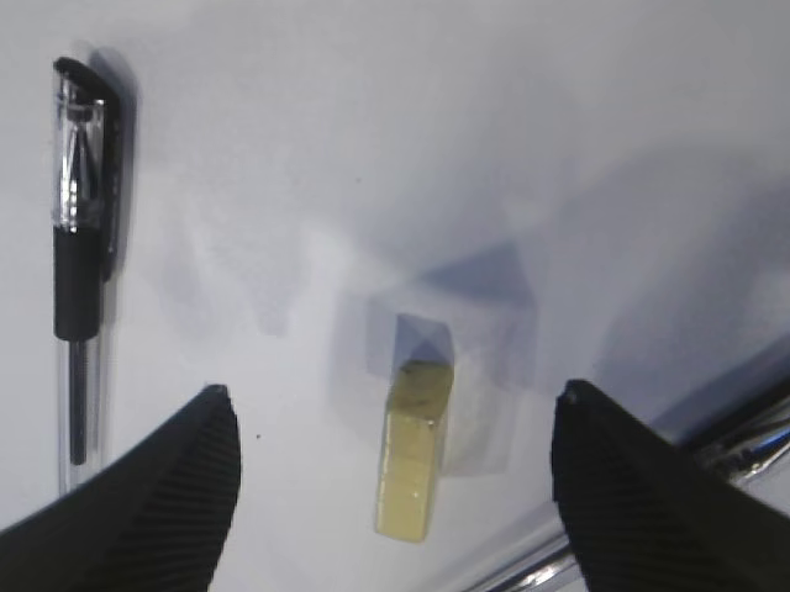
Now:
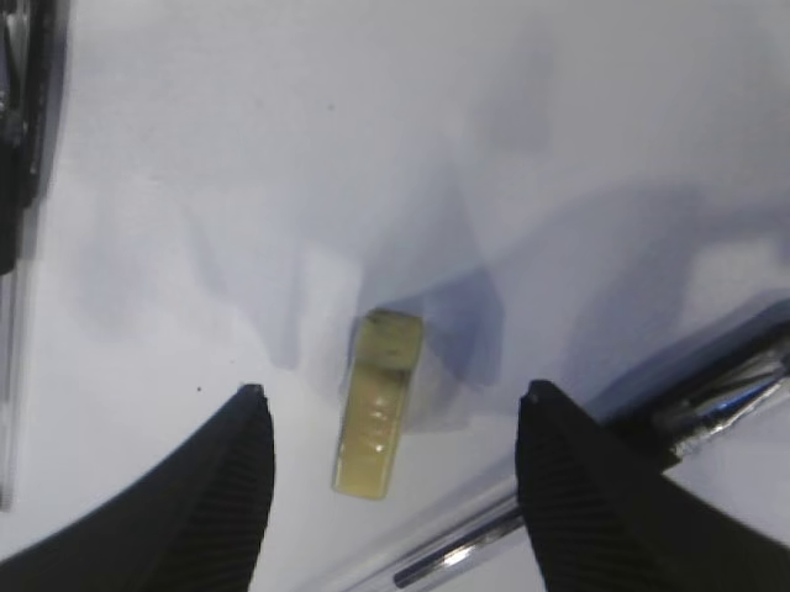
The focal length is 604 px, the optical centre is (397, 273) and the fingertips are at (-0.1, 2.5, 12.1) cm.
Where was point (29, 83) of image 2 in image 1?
[104, 176]
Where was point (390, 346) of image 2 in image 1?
[421, 396]
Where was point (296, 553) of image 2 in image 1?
out of view
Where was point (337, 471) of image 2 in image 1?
[378, 516]
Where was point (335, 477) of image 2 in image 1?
[377, 522]
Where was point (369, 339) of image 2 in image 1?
[402, 391]
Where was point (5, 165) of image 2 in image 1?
[89, 247]
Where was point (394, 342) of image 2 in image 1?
[425, 391]
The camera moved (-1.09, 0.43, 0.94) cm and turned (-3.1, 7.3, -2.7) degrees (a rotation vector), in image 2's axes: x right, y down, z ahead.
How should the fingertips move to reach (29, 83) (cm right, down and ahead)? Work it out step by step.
Match in image 1: (104, 176)
Lens distortion: small
Without the rotation = (104, 176) rotated by (3.1, -7.3, 2.7) degrees = (4, 117)
Disparity in y = 117 - 83 = 34 px
Pixels from centre = 117 - 273 = -156 px
Depth = (focal length * move down - pixels from centre * move ahead) / disparity = (604 * 0.43 - (-156) * 0.94) / 34 = (259.72 - (-146.64)) / 34 = 406.36 / 34 = 12.0 cm
Right of the camera = (x - centre x) * depth / focal length = (29 - 397) * 12.0 / 604 = -7.3 cm
Down from the camera = (y - centre y) * depth / focal length = (83 - 273) * 12.0 / 604 = -3.8 cm
From the fingertips = (right, down, depth) - fingertips = (-7.3, -3.8, 12.0) - (-0.1, 2.5, 12.1) = (-7.2, -6.3, -0.1) cm
Between the fingers? no
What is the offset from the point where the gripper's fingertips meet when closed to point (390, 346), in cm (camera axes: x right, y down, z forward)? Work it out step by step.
Match in image 1: (421, 396)
Lens distortion: small
Without the rotation = (421, 396) rotated by (3.1, -7.3, 2.7) degrees = (339, 362)
Disparity in x = 339 - 390 = -51 px
Pixels from centre = 339 - 397 = -58 px
Depth = (focal length * move right - pixels from centre * move ahead) / disparity = (604 * (-1.09) - (-58) * 0.94) / (-51) = (-658.36 - (-54.52)) / (-51) = -603.84 / (-51) = 11.8 cm
Right of the camera = (x - centre x) * depth / focal length = (390 - 397) * 11.8 / 604 = -0.1 cm
Down from the camera = (y - centre y) * depth / focal length = (346 - 273) * 11.8 / 604 = 1.4 cm
From the fingertips = (right, down, depth) - fingertips = (-0.1, 1.4, 11.8) - (-0.1, 2.5, 12.1) = (0.0, -1.1, -0.3) cm
Between the fingers? maybe
